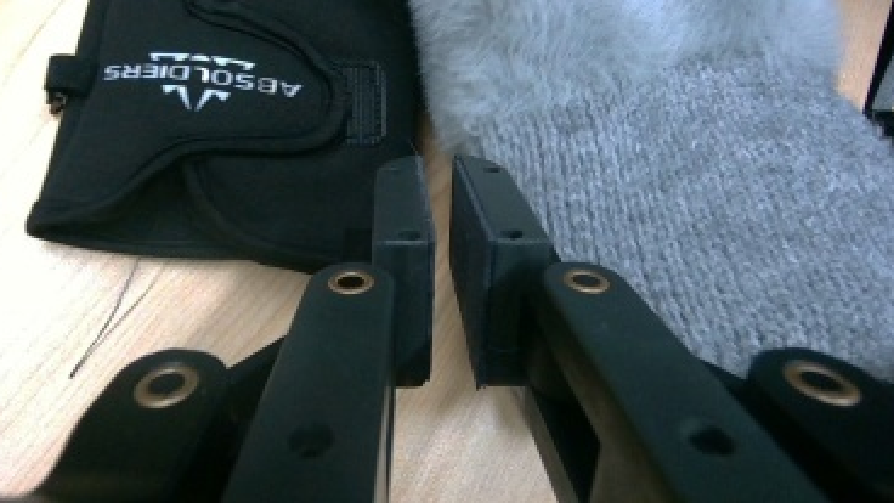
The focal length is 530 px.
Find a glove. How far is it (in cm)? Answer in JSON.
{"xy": [234, 91], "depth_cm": 13.2}
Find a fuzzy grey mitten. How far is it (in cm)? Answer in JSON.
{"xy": [627, 37], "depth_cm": 15.4}
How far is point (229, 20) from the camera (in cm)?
13.8
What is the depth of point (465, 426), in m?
0.140
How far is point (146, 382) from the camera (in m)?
0.060
